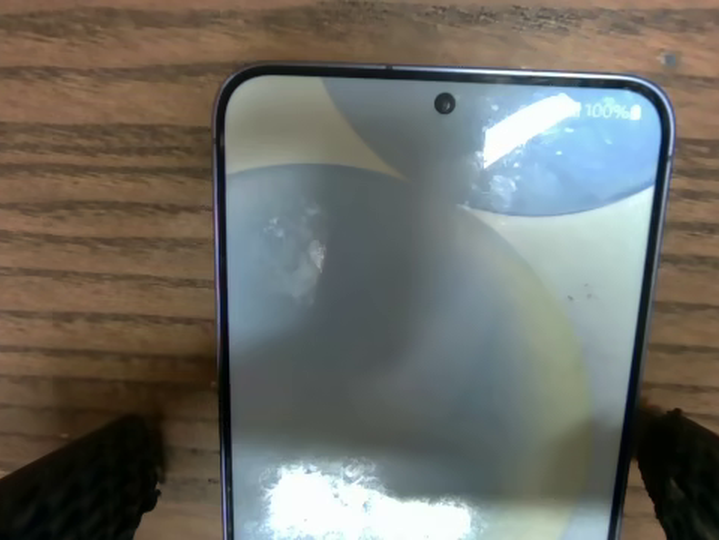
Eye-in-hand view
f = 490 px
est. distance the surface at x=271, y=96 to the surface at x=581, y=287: 60 millimetres.
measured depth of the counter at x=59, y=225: 94 millimetres.
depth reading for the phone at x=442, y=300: 84 millimetres.
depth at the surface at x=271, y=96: 79 millimetres.
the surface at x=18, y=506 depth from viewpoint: 64 millimetres.
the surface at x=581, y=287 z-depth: 81 millimetres.
